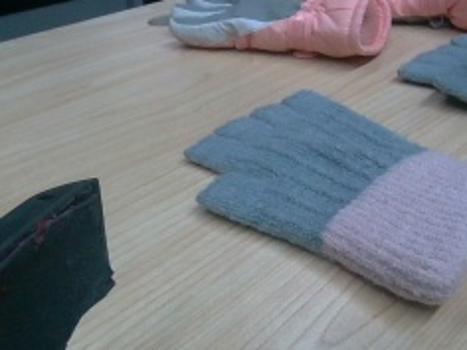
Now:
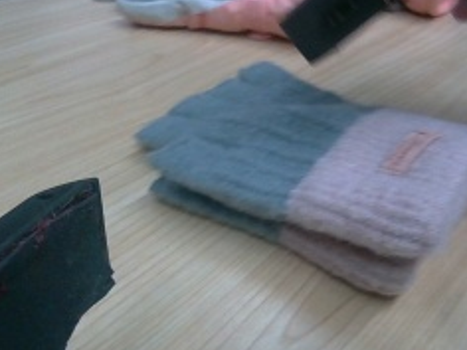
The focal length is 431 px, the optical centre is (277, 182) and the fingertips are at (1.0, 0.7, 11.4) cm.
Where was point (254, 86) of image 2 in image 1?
[294, 110]
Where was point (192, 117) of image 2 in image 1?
[236, 138]
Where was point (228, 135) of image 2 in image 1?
[270, 157]
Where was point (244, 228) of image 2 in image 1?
[285, 238]
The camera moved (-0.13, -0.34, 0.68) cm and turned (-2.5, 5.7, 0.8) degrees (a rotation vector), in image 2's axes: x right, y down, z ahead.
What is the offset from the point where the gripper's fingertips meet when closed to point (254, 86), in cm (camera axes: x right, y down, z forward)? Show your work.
Same point in image 1: (294, 110)
Lens distortion: small
Corrected for the turn = (294, 110) rotated by (2.5, -5.7, -0.8) degrees = (250, 90)
Disparity in x = 250 - 254 = -4 px, too small to triangulate
Estimated depth ≈ 24.5 cm
Right of the camera = (x - centre x) × depth / focal length = (254 - 277) × 24.5 / 431 = -1.3 cm
Down from the camera = (y - centre y) × depth / focal length = (86 - 182) × 24.5 / 431 = -5.5 cm
Offset = (right, down, depth) - fingertips = (-1.3, -5.5, 24.5) - (1.0, 0.7, 11.4) = (-2.3, -6.2, 13.1) cm
Between the fingers? no
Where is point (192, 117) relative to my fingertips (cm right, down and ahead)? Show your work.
Same point in image 1: (236, 138)
Lens distortion: small
Corrected for the turn = (236, 138) rotated by (2.5, -5.7, -0.8) degrees = (191, 119)
Disparity in y = 119 - 117 = 2 px, too small to triangulate
Estimated depth ≈ 21.7 cm
Right of the camera = (x - centre x) × depth / focal length = (192 - 277) × 21.7 / 431 = -4.3 cm
Down from the camera = (y - centre y) × depth / focal length = (117 - 182) × 21.7 / 431 = -3.3 cm
Offset = (right, down, depth) - fingertips = (-4.3, -3.3, 21.7) - (1.0, 0.7, 11.4) = (-5.3, -4.0, 10.3) cm
Between the fingers? no
